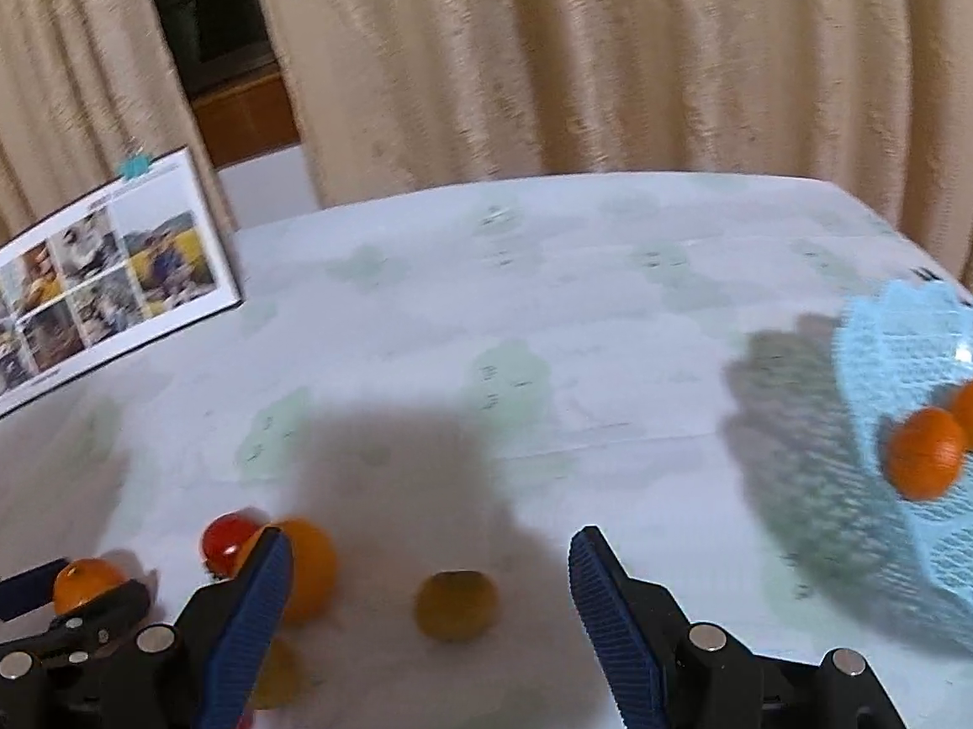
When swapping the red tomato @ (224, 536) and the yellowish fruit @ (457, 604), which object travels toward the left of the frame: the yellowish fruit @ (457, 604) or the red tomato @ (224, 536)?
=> The yellowish fruit.
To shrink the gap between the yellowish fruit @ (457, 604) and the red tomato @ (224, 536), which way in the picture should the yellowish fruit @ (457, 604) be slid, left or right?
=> Left.
